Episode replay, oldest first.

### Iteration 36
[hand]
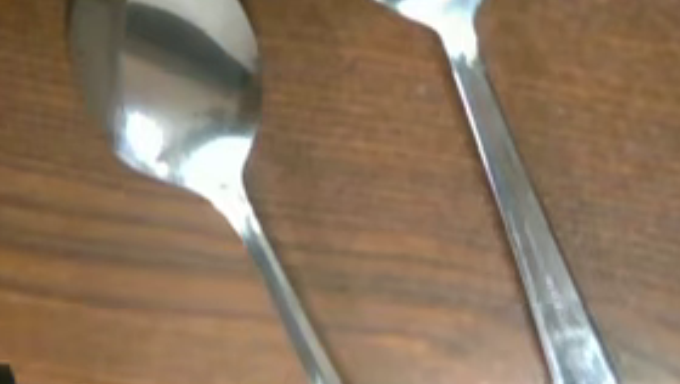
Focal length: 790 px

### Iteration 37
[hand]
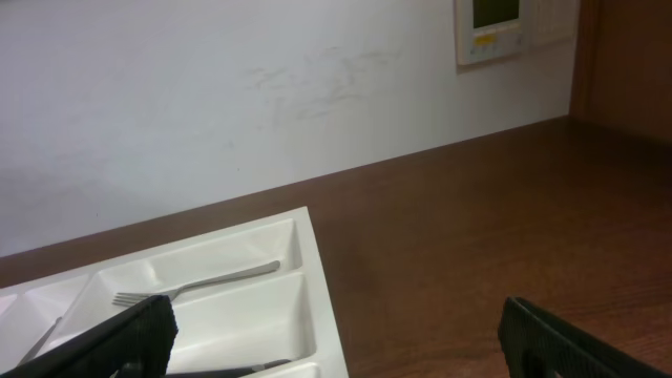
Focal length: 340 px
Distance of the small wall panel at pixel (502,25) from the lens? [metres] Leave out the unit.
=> 0.566
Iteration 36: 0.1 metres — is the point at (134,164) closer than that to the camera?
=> No
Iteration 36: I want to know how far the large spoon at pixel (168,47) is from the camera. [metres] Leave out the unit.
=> 0.187
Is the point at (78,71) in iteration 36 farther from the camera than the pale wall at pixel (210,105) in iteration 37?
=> No
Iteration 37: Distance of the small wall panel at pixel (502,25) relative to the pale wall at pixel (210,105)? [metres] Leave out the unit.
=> 0.503
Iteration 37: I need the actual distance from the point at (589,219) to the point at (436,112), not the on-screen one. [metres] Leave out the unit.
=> 0.312
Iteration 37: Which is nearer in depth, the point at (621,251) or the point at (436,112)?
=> point at (621,251)
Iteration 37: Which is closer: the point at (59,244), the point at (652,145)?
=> point at (652,145)
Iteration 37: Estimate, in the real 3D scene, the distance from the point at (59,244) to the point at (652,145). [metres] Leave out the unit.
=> 0.976
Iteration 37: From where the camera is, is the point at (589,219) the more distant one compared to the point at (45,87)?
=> No
